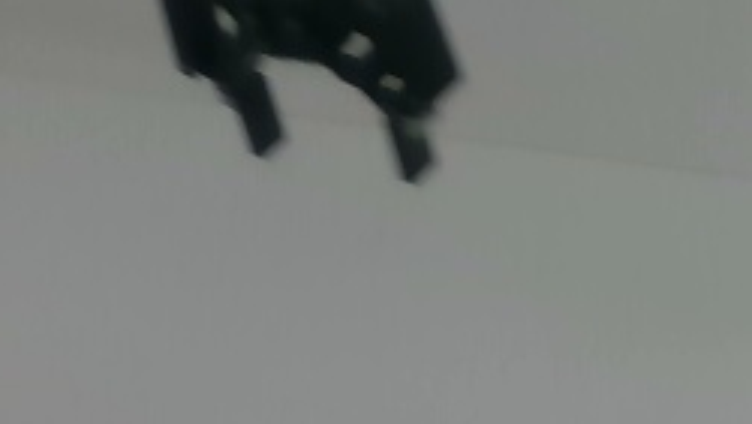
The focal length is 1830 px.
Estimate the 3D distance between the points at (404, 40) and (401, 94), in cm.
3.6
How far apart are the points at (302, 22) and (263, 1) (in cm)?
2.8
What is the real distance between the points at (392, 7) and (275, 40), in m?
0.078
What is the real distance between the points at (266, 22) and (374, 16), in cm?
6.7
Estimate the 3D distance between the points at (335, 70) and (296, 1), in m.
0.035
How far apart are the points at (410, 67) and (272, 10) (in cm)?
7.5
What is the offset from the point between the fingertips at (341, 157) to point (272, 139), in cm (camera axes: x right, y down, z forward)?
-3.6, -1.0, 2.4
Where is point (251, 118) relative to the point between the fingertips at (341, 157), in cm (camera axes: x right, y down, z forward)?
-4.5, -1.9, 0.9
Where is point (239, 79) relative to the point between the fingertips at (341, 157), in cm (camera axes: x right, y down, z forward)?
-4.9, -3.8, -0.1
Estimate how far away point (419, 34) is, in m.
0.799
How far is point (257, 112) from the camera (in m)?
0.893
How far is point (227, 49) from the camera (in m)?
0.852
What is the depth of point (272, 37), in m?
0.838
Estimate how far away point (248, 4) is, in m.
0.827
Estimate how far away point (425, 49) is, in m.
0.816
